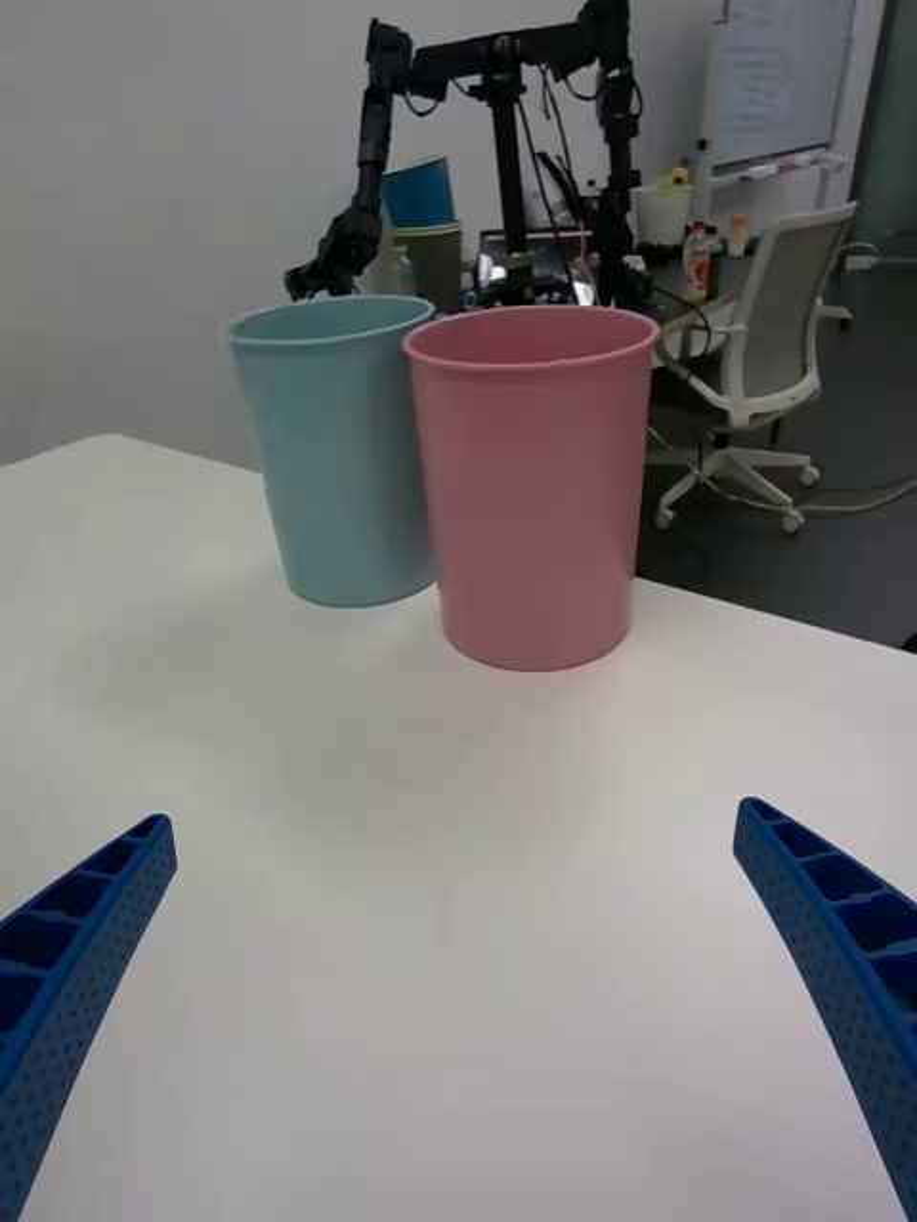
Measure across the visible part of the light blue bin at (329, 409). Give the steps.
True size ~ 26.4 cm
Edges: (330, 300), (330, 604)
Size in pixels = 604 - 300 = 304 px
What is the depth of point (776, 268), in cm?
208.4
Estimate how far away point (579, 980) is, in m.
0.35
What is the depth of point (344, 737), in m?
0.50
